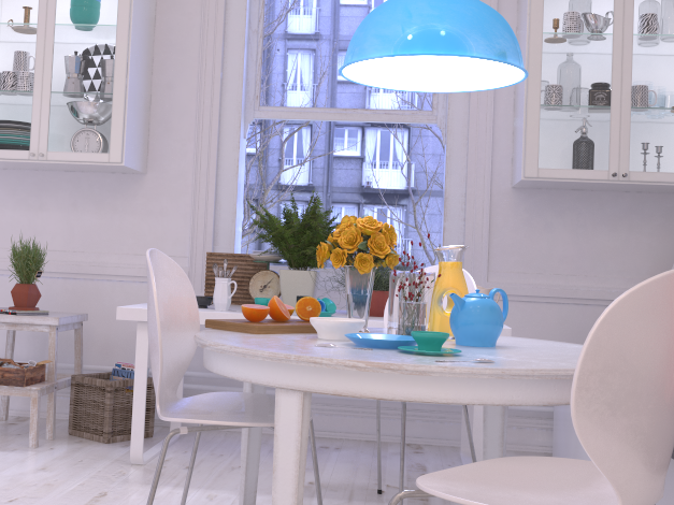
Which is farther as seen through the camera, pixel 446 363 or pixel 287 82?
pixel 287 82

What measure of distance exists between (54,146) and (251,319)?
2.14m

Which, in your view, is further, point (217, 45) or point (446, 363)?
point (217, 45)

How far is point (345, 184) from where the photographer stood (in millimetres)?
8018

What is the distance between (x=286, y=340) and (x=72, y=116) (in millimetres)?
2408

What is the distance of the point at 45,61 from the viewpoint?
14.3ft

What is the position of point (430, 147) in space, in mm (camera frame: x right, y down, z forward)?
(777, -876, 7969)

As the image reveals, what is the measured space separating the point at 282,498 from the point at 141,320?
5.81 ft

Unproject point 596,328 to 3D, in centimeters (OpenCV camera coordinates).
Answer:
(40, 12, 150)

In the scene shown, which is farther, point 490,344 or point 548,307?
point 548,307

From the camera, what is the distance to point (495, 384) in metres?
1.98

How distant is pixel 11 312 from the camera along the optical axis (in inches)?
165

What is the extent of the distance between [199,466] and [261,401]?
51.4 inches

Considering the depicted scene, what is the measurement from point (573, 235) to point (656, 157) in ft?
1.92

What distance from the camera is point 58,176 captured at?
4.76 m

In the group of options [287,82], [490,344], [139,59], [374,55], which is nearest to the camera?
[490,344]

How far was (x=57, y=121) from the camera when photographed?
4.36 meters

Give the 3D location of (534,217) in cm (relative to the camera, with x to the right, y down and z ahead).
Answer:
(94, -17, 460)

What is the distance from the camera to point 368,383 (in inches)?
78.0

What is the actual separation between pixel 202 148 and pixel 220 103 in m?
0.25

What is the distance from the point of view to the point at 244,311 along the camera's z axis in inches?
104

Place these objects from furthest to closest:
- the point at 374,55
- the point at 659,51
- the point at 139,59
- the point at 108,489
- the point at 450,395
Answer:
the point at 139,59 → the point at 659,51 → the point at 108,489 → the point at 374,55 → the point at 450,395

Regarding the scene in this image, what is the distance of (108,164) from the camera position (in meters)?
4.35
